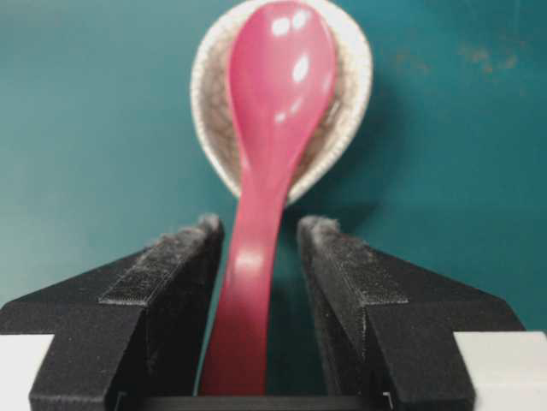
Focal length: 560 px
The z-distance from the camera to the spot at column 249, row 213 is 179 millimetres.
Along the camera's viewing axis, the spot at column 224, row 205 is 205 millimetres out.
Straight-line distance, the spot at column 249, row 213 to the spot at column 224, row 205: 28 millimetres.
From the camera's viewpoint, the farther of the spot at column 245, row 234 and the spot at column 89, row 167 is the spot at column 89, row 167.
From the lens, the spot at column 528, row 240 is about 195 millimetres away.
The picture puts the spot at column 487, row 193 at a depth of 204 millimetres.
